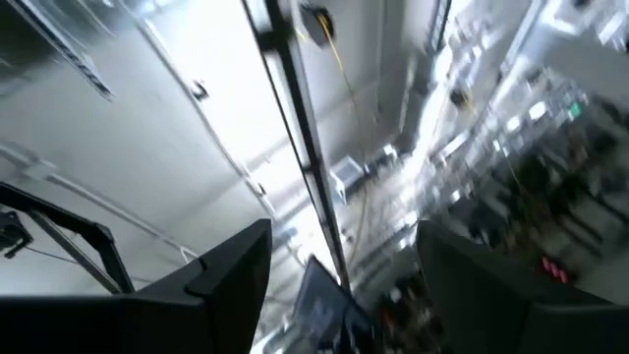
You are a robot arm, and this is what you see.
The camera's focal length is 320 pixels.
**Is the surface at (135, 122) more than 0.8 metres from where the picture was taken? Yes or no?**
yes

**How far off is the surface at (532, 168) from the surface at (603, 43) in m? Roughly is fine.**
1.9 metres

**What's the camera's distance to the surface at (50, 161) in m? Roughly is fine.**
1.7 metres

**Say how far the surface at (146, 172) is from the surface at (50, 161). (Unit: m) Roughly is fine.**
0.5 metres

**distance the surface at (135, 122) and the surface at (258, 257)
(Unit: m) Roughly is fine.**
2.0 metres

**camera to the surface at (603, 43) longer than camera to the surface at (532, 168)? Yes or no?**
no

